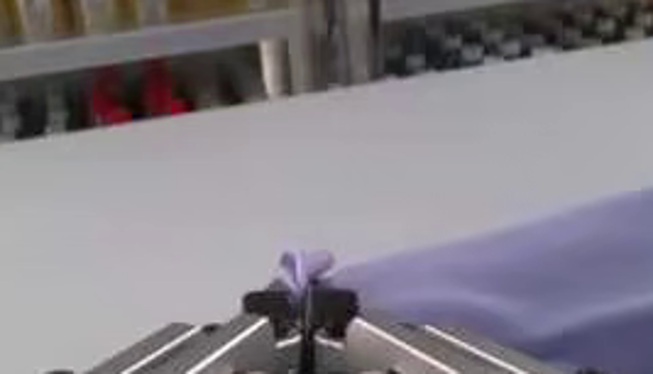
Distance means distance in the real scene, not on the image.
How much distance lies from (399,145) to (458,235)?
0.107m

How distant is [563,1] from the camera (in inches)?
59.36

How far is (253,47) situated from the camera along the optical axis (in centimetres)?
132.9

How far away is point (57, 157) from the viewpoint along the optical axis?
0.486 metres

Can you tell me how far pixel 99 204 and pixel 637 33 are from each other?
114.4 centimetres

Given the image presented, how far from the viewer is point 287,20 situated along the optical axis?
106.5 cm

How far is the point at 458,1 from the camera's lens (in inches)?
44.96

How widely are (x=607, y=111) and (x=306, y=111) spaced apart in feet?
0.630

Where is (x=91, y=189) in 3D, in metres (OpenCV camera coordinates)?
(-0.133, 0.001, 0.447)

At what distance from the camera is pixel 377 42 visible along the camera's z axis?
1.048 meters

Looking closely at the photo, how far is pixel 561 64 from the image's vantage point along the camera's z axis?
59.9 cm

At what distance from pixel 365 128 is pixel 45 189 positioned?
0.199 meters

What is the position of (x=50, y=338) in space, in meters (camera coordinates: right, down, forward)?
(-0.115, 0.062, 0.331)

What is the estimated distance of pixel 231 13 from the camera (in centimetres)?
107.6

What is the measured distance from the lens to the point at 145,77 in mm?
1226

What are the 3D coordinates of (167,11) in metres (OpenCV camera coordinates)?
(-0.213, -0.234, 1.041)
